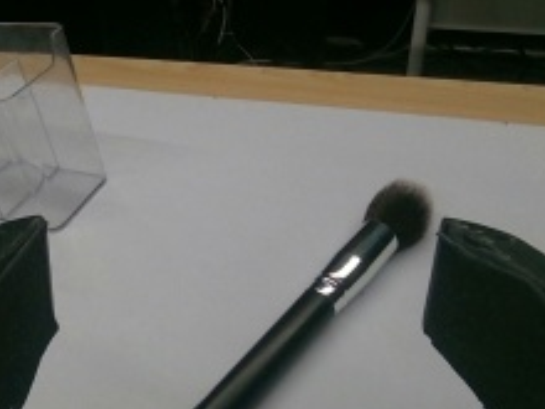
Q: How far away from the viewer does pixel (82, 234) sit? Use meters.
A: 0.296
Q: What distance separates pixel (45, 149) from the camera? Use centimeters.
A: 28.2
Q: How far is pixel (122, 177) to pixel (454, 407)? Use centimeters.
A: 23.2
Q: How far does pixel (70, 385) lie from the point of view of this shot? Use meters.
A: 0.218
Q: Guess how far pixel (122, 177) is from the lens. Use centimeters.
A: 34.0
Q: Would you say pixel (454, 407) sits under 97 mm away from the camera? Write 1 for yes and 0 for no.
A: 0
